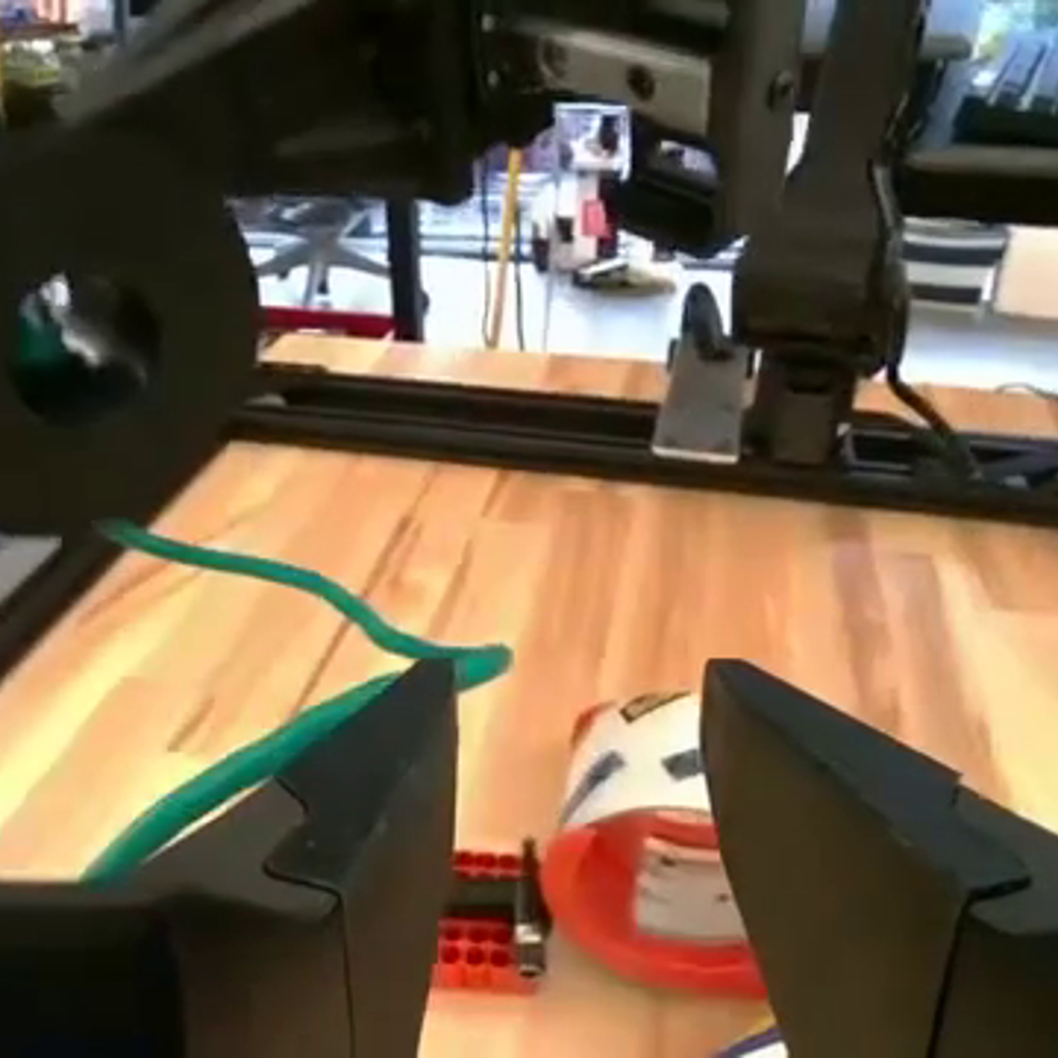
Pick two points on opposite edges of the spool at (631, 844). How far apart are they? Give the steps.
True size ~ 9.0 cm
Edge pixels: (599, 705), (664, 986)
Apparent size = sqrt((664 - 599)**2 + (986 - 705)**2) = 288 px
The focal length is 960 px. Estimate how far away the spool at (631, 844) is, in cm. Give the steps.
Distance = focal length * true size / apparent size = 960 * 9.0 / 288 = 30.0 cm
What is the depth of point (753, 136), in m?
0.15
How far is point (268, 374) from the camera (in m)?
0.68
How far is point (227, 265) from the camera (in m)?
0.16
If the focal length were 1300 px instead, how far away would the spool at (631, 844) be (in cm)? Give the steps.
Distance = focal length * true size / apparent size = 1300 * 9.0 / 288 = 40.6 cm
